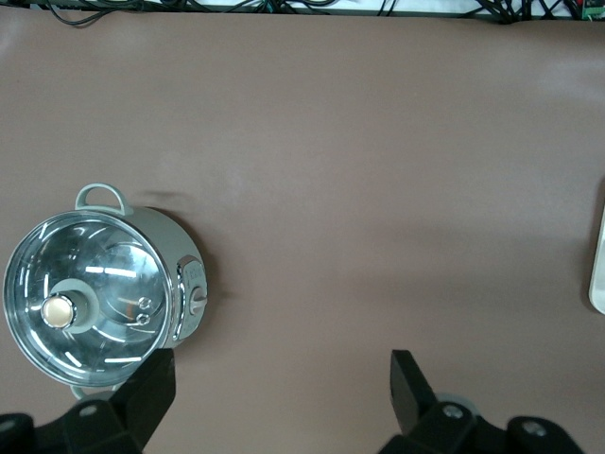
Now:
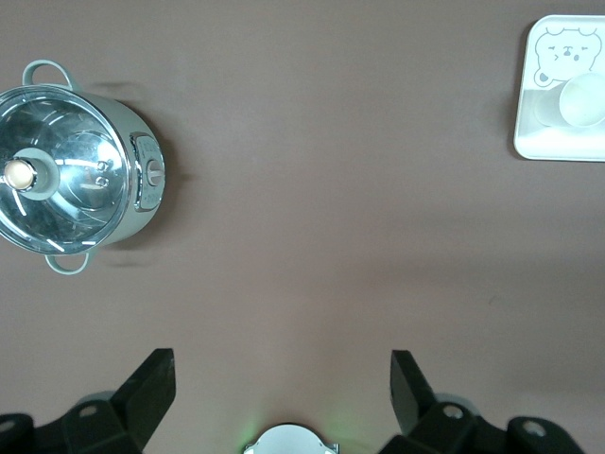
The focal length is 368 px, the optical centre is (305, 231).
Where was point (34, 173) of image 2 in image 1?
[74, 309]
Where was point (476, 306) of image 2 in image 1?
out of view
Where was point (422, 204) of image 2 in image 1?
[480, 349]
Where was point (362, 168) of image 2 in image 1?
[417, 305]
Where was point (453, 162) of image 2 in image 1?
[518, 307]
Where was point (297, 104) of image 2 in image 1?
[353, 232]
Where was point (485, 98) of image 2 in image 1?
[558, 244]
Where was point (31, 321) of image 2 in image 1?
hidden
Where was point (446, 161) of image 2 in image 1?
[511, 306]
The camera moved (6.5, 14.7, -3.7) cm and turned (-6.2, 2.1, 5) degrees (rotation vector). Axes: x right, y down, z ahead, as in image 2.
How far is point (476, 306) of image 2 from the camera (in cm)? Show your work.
Same point in image 1: out of view, so can't triangulate
Depth by eye ≈ 67.0 cm
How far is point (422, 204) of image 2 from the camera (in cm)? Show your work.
Same point in image 1: (480, 349)
Lens distortion: small
Corrected for the turn = (480, 349) rotated by (6.2, -2.1, -5) degrees = (467, 291)
Shift in y = 291 − 204 = 87 px
Pixels from centre = 291 − 231 = 60 px
Depth = (focal length × move down − pixels from centre × move ahead) ÷ shift = (368 × 14.7 − 60 × (-3.7)) ÷ 87 = (5409.6 − (-222)) ÷ 87 = 5631.6 ÷ 87 = 64.7 cm
